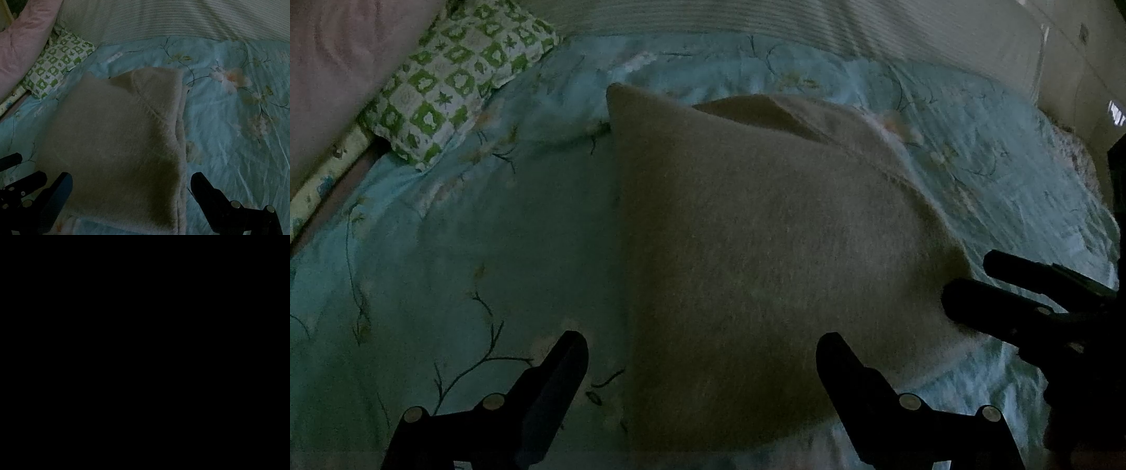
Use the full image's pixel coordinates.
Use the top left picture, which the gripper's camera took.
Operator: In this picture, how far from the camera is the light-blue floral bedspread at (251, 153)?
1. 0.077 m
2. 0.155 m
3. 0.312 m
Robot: 2
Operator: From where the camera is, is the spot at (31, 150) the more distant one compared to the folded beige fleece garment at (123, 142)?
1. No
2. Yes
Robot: 2
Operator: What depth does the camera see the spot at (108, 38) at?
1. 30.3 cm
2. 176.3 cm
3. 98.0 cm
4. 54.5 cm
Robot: 4
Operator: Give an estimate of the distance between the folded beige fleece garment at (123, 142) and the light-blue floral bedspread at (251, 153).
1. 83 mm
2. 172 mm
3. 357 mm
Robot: 2
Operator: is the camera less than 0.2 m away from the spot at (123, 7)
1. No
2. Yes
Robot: 1
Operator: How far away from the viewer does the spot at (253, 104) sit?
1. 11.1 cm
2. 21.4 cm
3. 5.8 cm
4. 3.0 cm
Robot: 2
